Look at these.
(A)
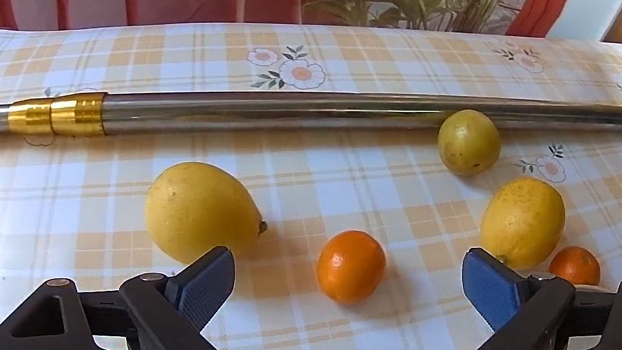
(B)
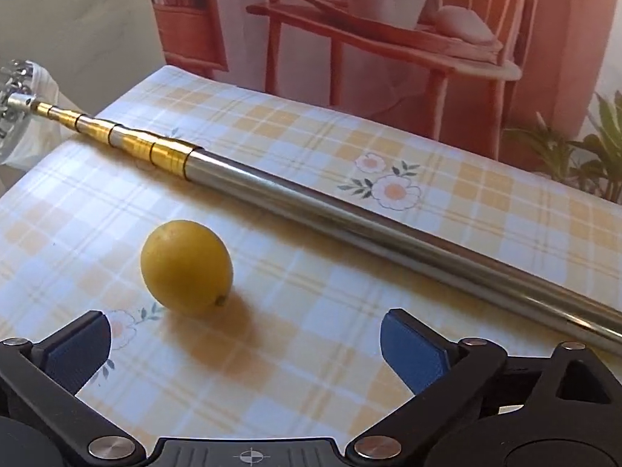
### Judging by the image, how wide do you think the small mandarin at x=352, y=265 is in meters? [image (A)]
0.037 metres.

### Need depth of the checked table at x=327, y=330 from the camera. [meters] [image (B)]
0.269 metres.

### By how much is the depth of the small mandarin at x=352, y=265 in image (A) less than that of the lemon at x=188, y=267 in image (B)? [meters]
0.041 metres.

